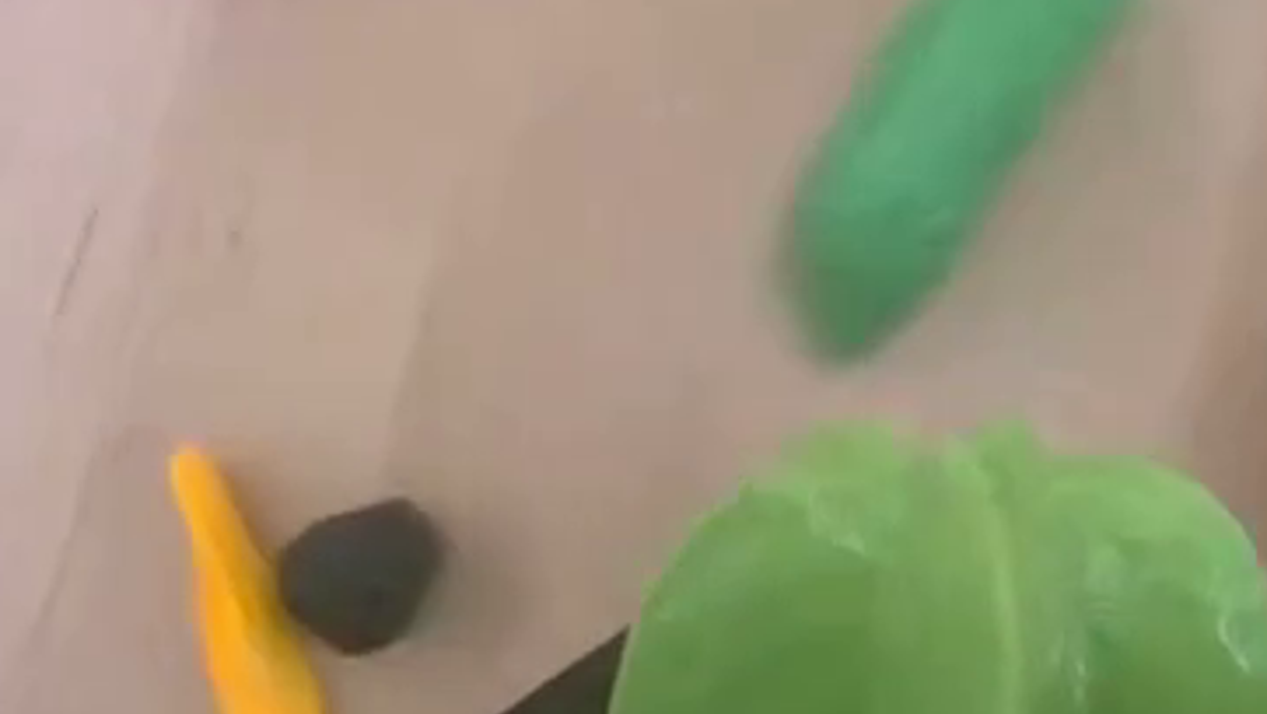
Can you estimate how wide the dark ball actually is? (in inches)
-> 1.0in
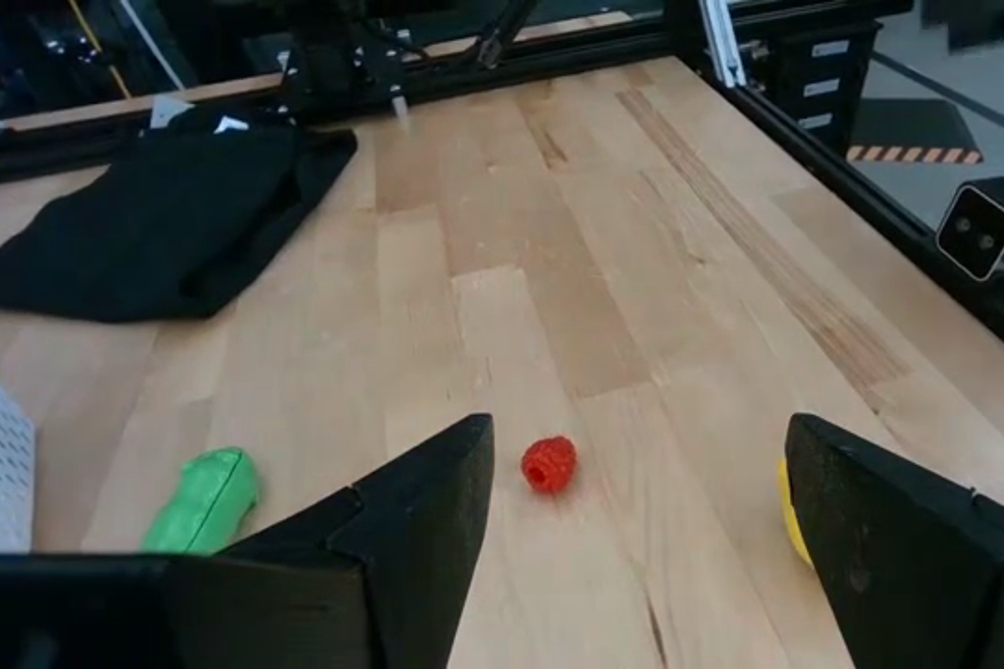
Can you estimate how wide the small red berry actually is?
Options: 0.9in | 0.5in
-> 0.9in
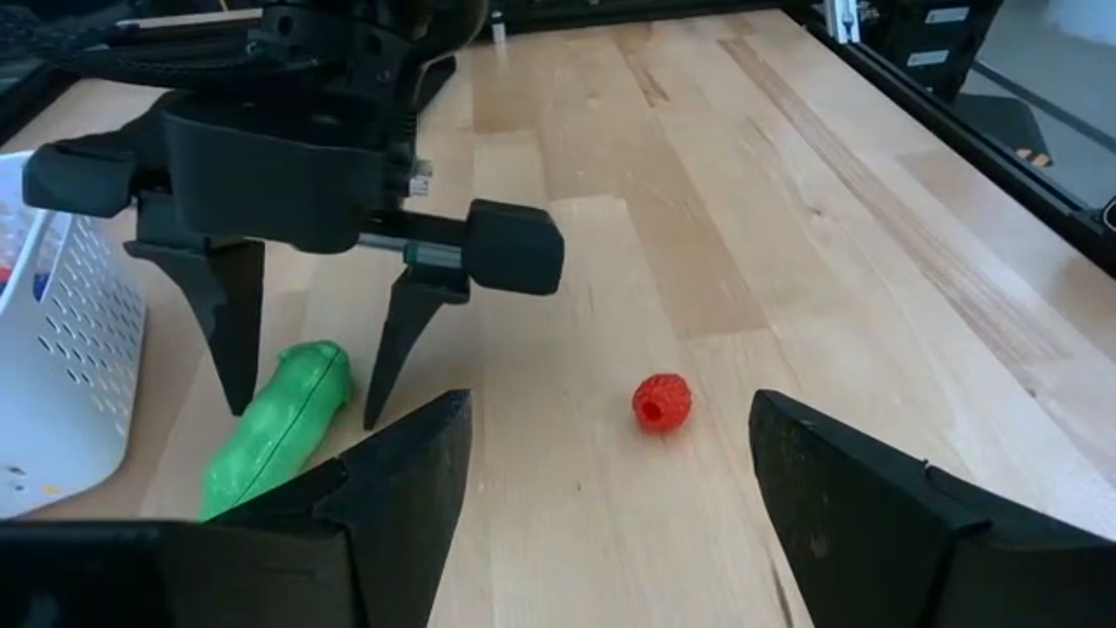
Can you estimate how wide the red berry at (660,400) actually is?
Options: 0.9in | 0.5in
-> 0.9in
